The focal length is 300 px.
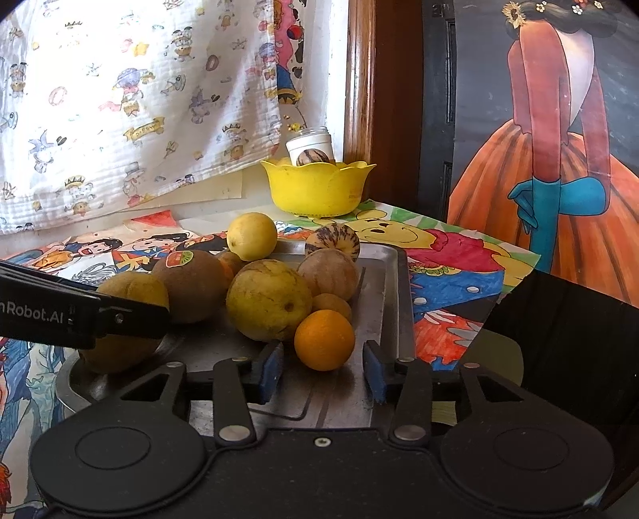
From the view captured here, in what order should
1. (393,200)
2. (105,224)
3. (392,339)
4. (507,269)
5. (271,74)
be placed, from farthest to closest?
(393,200) > (271,74) > (105,224) > (507,269) > (392,339)

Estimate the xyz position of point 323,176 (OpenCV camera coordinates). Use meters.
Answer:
(0.002, -0.160, 0.462)

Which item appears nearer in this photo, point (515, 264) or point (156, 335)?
point (156, 335)

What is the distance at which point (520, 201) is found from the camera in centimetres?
58.2

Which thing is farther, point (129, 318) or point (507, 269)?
point (507, 269)

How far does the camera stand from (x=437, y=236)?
18.20 inches

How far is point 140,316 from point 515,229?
749 millimetres

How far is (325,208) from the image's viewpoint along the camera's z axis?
0.509 metres

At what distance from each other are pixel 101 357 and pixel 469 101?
2.710 ft

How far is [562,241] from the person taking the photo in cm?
52.7

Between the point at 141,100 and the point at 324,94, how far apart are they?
43.7cm

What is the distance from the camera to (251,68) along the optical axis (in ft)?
1.547

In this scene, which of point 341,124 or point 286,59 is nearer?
point 286,59

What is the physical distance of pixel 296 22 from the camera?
503mm

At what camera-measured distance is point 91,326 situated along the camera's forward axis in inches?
3.22

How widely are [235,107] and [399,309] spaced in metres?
0.493

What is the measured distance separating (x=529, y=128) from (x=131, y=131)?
2.637 ft

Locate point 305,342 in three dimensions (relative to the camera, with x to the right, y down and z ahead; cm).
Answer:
(-0.8, 3.2, 14.2)

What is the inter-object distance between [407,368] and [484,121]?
735 millimetres

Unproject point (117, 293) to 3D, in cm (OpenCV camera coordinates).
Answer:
(-11.5, 1.0, 14.0)

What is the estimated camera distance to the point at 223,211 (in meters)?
0.578

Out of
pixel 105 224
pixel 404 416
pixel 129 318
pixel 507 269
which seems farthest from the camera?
pixel 105 224

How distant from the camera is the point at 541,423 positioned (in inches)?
1.94
